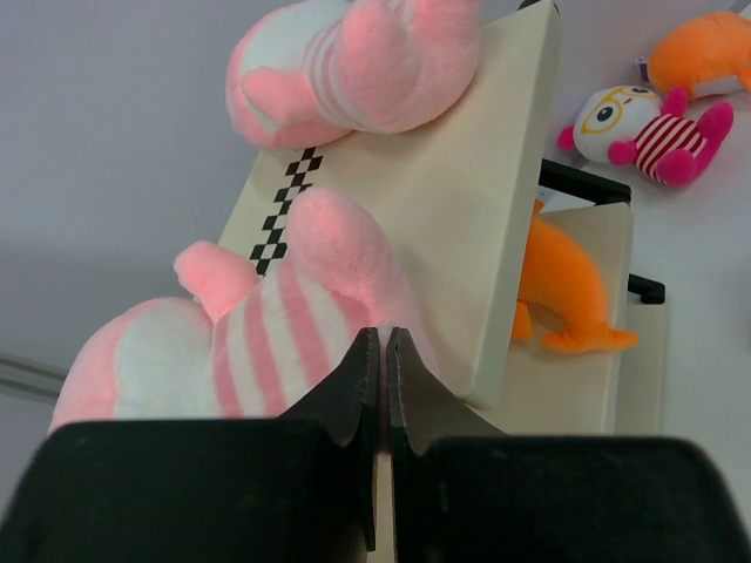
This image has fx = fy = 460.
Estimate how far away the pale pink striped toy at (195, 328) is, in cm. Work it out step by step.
True span ≈ 13.8 cm
Edge pixels: (76, 360), (401, 273)
Span in pixels = sqrt((401 - 76)^2 + (360 - 273)^2) = 336 px
Depth = focal length * true span / span in pixels = 460 * 13.8 / 336 = 18.9 cm
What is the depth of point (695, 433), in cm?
48.1
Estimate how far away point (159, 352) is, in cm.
18.3
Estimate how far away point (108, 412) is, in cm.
17.0
